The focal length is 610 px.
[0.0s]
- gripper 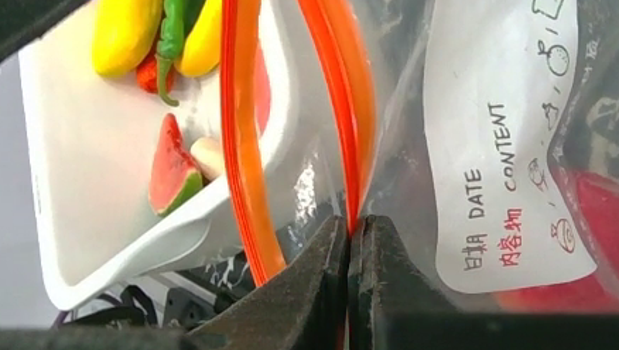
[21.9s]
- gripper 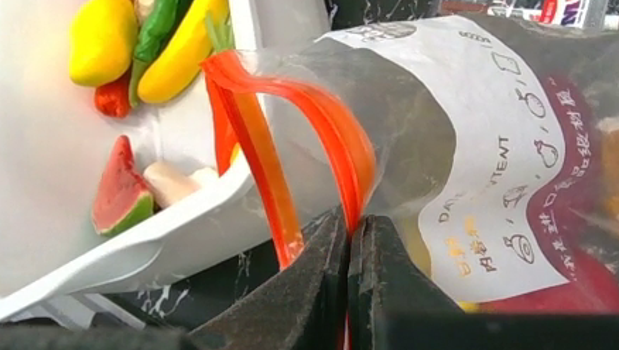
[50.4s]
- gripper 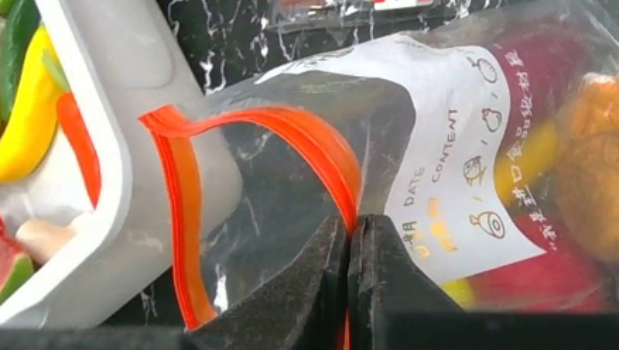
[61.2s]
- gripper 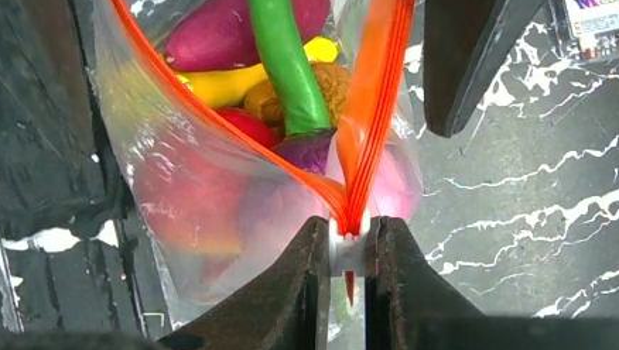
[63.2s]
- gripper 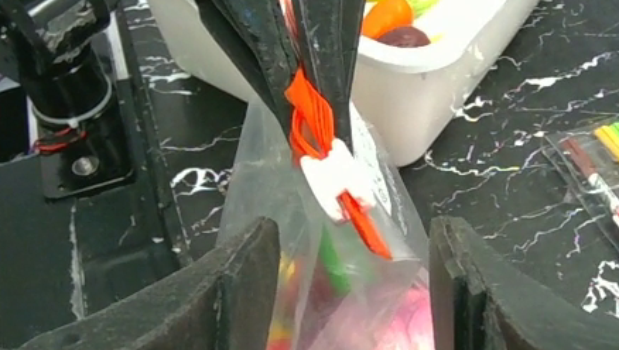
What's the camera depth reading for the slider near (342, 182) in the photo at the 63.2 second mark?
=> Around 13.6 centimetres.
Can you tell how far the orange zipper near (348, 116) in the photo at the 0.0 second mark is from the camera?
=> Estimated at 12.9 centimetres.
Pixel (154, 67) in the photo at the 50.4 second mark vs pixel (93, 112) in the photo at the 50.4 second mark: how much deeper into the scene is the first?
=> by 9.4 centimetres
